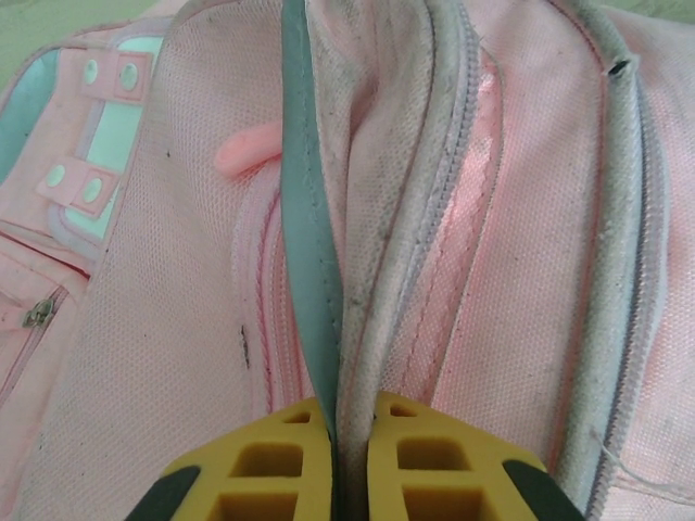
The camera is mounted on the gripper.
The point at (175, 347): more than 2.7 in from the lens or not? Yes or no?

yes

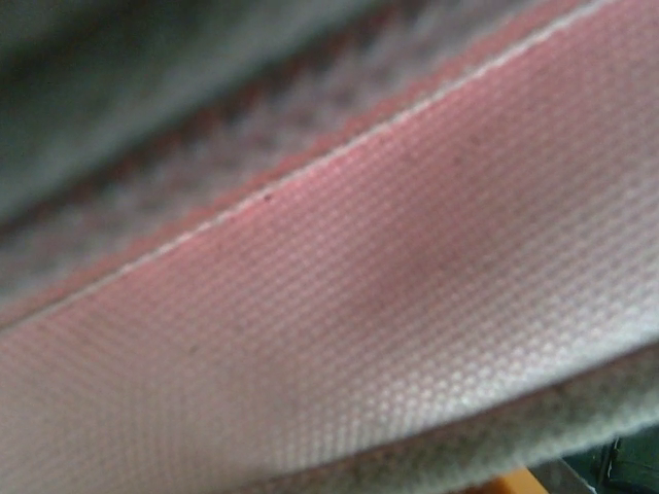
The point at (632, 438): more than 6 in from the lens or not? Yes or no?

yes

